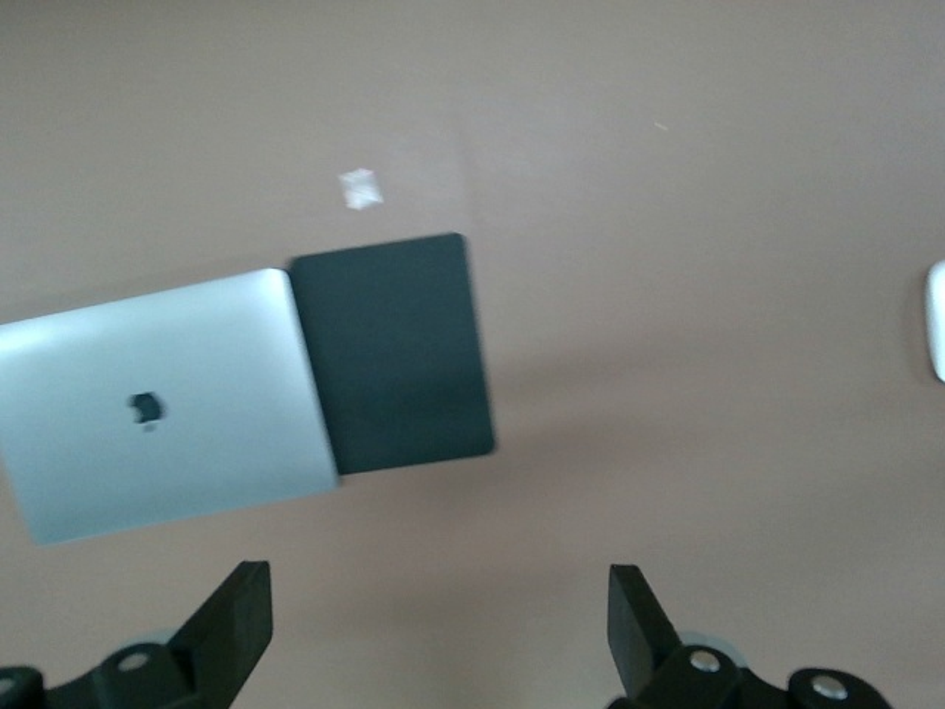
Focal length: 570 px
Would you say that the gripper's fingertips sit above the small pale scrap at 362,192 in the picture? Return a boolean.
False.
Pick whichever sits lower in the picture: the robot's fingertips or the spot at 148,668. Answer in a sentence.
The spot at 148,668 is lower in the picture.
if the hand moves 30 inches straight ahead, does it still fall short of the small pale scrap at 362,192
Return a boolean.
false
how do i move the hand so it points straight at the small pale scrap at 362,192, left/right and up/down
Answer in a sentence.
For the TCP to aim directly at the small pale scrap at 362,192, the required in-plane correction is 3.5 inches left and 7.0 inches up.
